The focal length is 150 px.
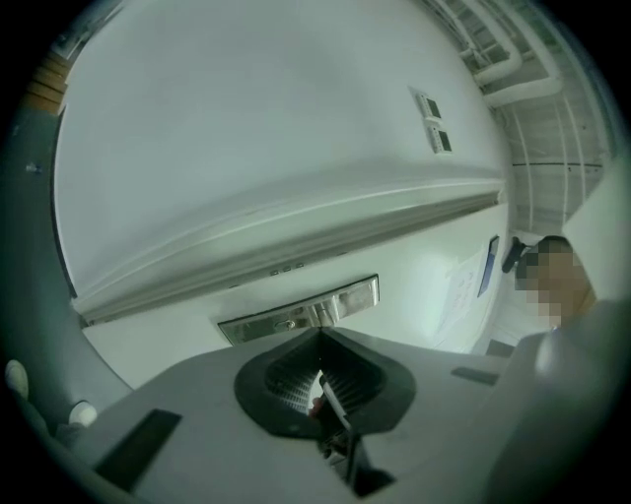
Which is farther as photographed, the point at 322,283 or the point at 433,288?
the point at 433,288

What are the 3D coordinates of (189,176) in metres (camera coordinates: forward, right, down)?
(0.241, -0.268, -0.162)

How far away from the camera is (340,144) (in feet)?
0.93

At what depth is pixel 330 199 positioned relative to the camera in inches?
11.26

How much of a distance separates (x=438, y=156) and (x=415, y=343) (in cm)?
63.3

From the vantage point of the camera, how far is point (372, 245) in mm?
295

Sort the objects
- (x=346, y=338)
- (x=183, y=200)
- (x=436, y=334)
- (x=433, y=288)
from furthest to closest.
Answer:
(x=436, y=334) → (x=433, y=288) → (x=183, y=200) → (x=346, y=338)

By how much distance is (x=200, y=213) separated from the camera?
263 mm

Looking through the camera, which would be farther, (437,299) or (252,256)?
(437,299)

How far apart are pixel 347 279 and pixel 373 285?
0.06m

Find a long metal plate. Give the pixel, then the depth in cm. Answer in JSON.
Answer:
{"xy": [296, 315], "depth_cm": 28.9}

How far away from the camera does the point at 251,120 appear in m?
0.24

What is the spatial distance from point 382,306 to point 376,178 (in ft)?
1.01

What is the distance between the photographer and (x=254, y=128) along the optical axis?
0.24m

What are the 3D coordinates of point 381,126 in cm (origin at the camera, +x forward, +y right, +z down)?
(28.8, 16.5, -31.7)

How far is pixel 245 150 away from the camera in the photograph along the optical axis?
253mm

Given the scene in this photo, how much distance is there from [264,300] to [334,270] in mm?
152

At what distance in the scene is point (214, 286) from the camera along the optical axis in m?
0.26
